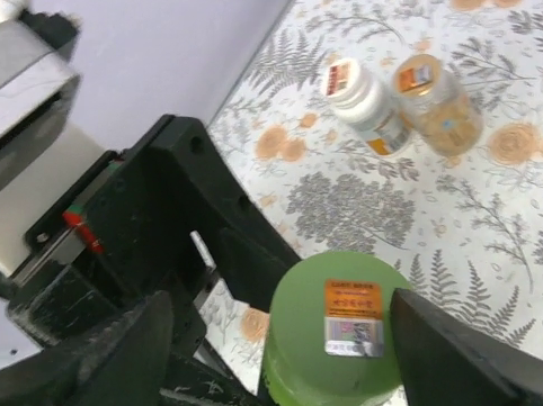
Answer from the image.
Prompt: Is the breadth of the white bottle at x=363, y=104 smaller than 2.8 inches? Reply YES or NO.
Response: YES.

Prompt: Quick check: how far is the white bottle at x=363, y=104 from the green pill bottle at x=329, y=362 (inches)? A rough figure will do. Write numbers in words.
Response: Twelve inches.

